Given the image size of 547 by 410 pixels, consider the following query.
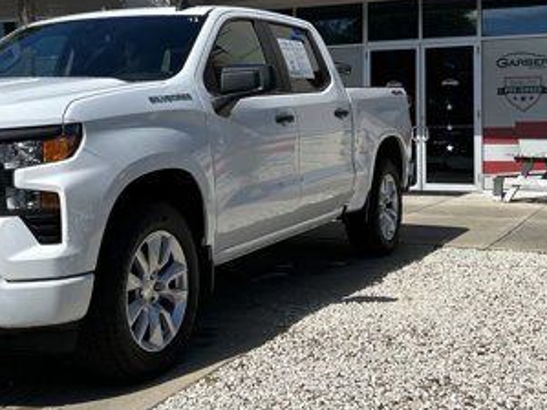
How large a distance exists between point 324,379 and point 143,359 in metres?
0.90

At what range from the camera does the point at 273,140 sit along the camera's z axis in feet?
18.6

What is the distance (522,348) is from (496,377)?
61cm

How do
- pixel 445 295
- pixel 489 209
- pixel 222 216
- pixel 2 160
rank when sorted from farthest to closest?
pixel 489 209 → pixel 445 295 → pixel 222 216 → pixel 2 160

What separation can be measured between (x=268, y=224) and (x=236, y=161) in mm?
669

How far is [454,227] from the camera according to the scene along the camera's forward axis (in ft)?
33.8

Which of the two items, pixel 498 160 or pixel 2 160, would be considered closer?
pixel 2 160

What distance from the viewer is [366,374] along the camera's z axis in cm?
471

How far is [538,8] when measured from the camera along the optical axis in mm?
14146

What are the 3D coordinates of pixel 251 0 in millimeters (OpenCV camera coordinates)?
(-375, -3500, 15362)

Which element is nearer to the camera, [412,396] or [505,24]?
[412,396]

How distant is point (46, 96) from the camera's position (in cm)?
421

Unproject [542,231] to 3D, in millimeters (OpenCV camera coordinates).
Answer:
(2876, 270, 10007)

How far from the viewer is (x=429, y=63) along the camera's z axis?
14.9m

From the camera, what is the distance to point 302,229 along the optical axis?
6407 mm

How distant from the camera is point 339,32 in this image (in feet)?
50.8

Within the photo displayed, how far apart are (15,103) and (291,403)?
187 cm

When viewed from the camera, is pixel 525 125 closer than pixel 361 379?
No

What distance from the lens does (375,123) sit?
7552mm

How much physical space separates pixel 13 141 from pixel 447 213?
335 inches

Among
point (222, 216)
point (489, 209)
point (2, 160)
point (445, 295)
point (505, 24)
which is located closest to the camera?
point (2, 160)

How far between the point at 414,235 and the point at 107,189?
19.4 ft

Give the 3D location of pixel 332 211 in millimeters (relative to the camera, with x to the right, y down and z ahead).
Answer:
(433, 42, 6850)
